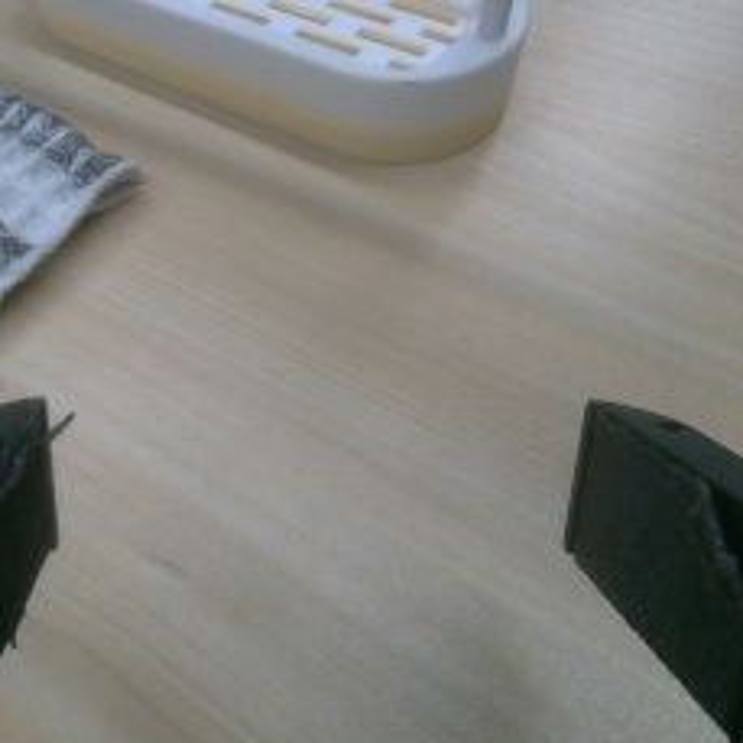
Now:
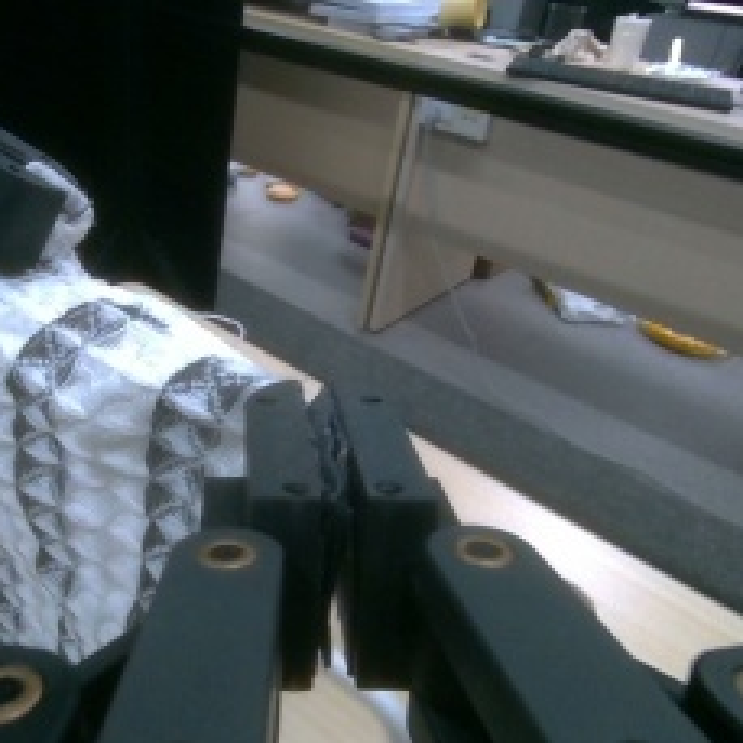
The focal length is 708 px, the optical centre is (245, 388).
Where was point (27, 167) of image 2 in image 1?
moved
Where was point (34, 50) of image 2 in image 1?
out of view
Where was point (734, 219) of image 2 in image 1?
out of view
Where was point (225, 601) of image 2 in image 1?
on the gripper
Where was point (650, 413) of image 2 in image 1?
out of view
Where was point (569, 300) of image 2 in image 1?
out of view
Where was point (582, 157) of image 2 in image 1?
out of view
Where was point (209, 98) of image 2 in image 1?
out of view
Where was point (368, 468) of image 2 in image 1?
on the gripper
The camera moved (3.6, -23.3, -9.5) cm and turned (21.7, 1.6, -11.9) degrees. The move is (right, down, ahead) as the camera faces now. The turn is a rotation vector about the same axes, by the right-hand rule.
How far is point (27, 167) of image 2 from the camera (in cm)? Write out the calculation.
Same point in image 1: it moved, so can't triangulate
Depth ≈ 15.8 cm
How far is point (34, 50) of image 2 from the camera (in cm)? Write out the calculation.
Same point in image 1: out of view, so can't triangulate
Depth ≈ 129.9 cm
